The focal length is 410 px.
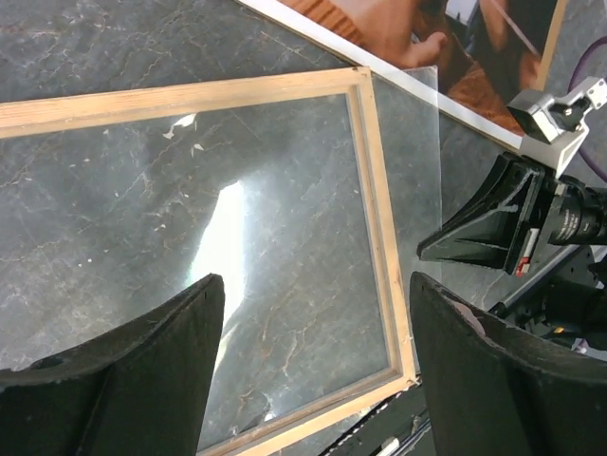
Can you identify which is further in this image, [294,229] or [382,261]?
[382,261]

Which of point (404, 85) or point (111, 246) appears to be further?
point (404, 85)

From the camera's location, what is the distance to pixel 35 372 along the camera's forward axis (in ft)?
0.22

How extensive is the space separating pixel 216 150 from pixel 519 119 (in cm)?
26.6

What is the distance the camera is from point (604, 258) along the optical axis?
0.38 m

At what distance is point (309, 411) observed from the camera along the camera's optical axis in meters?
0.41

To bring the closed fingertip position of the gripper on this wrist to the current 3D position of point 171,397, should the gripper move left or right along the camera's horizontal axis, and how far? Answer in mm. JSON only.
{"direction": "left", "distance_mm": 35}

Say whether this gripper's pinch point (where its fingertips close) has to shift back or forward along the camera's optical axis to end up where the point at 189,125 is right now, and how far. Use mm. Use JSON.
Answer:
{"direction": "forward", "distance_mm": 195}

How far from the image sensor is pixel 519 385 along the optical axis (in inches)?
2.53

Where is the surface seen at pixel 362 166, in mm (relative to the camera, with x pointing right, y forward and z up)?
(60, 409, 61)

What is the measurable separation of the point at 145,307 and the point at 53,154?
0.14 metres

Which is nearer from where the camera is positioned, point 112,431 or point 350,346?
point 112,431

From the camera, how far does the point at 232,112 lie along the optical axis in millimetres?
357

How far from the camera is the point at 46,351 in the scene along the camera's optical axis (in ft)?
1.05

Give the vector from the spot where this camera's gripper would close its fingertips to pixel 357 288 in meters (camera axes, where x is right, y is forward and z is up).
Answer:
(0.052, 0.276, -0.044)

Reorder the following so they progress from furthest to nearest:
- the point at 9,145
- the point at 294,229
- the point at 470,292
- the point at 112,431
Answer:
the point at 470,292 > the point at 294,229 > the point at 9,145 > the point at 112,431

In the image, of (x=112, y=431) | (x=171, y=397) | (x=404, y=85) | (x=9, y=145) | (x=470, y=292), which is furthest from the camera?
(x=470, y=292)

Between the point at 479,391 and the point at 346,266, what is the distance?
33.6cm

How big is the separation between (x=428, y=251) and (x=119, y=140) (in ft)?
0.91

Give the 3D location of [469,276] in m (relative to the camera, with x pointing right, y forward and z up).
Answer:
(0.202, 0.487, -0.059)

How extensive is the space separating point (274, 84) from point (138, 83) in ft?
0.36

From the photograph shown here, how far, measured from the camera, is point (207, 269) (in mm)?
363

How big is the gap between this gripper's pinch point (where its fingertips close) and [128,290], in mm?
241

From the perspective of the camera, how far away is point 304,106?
1.254 ft

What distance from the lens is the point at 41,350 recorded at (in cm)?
31.8

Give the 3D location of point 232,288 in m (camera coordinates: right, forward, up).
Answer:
(-0.063, 0.373, -0.054)

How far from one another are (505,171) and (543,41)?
0.851 ft
